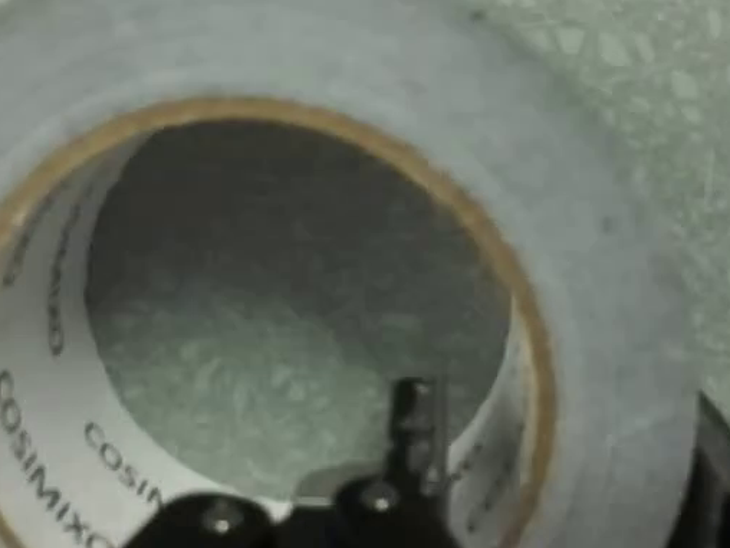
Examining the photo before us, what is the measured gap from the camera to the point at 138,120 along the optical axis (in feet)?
0.450

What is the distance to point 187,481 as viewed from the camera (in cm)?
19.6

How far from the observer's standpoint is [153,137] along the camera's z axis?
7.22 inches

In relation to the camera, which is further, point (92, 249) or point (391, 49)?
point (92, 249)

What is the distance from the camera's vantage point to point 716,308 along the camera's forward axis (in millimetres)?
183

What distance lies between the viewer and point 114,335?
0.193 metres

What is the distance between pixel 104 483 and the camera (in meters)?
0.180

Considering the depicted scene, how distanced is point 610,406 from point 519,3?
0.070 m

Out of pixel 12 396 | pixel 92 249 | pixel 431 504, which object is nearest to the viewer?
pixel 431 504

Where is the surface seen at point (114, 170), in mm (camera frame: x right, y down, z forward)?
(-43, -18, 181)

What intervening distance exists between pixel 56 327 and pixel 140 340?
0.060 feet

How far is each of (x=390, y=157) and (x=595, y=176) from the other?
0.086 feet

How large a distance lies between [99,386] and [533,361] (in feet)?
0.290

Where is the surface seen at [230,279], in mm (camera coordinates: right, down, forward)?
(-24, 1, 189)

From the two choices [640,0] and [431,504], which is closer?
[431,504]

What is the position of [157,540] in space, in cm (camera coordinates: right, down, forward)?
(-2.3, 2.9, 11.4)

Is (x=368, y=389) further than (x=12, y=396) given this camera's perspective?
Yes

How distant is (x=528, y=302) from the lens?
13.8 cm

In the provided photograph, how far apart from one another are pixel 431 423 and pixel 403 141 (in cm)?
4.0

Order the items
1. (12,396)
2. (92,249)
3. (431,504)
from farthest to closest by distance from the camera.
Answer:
1. (92,249)
2. (12,396)
3. (431,504)

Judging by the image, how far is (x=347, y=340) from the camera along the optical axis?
0.190 metres

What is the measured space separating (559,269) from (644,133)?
0.050 m

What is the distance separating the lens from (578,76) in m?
0.175
